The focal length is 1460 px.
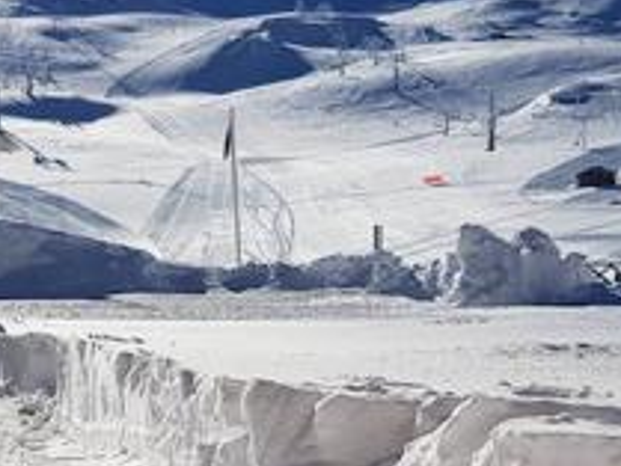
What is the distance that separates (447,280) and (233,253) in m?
22.4

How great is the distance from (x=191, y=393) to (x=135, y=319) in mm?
12991

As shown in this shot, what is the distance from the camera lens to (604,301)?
841 inches

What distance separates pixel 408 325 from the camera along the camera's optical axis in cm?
1624

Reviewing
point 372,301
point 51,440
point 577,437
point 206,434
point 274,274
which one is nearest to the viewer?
point 577,437

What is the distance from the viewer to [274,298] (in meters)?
27.3

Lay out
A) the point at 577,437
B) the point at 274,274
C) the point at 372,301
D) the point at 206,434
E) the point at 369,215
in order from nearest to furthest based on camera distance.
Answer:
the point at 577,437
the point at 206,434
the point at 372,301
the point at 274,274
the point at 369,215

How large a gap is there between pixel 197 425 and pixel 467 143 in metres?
68.2

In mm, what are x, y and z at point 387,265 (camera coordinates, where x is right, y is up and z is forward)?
(1491, -639, 28620)

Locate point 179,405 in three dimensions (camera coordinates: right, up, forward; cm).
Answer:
(-69, -90, 759)

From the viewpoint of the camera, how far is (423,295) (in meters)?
26.2

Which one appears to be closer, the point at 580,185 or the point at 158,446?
the point at 158,446

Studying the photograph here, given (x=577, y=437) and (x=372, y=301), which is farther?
(x=372, y=301)

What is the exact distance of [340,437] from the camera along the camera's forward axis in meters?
5.23

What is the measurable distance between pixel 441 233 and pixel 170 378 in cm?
4062

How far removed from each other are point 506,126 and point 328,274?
50857 mm

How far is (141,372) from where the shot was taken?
8907mm

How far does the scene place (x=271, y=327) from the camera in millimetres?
16311

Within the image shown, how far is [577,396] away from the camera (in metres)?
5.43

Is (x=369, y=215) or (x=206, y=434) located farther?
(x=369, y=215)

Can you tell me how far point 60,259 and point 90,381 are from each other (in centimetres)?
1953

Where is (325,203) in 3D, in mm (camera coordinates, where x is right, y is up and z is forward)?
(562, 1172, 57838)

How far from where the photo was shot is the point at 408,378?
7.26m
